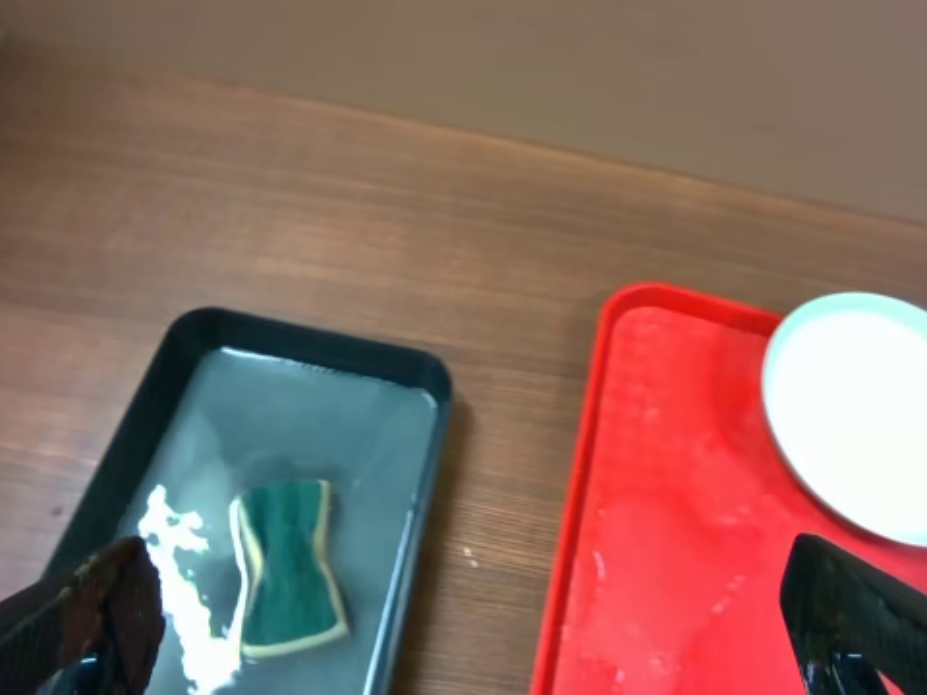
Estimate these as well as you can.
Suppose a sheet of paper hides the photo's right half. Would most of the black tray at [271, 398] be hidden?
no
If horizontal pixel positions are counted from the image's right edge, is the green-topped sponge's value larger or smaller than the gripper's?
larger
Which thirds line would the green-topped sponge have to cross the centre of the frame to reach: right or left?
right
